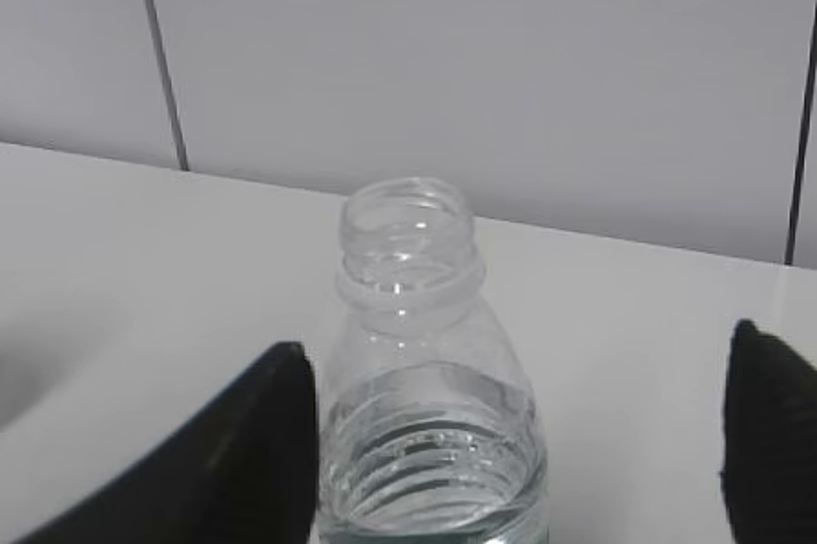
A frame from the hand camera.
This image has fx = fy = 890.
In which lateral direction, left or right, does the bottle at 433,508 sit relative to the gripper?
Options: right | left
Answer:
left
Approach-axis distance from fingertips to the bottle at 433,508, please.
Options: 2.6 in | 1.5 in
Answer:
2.6 in
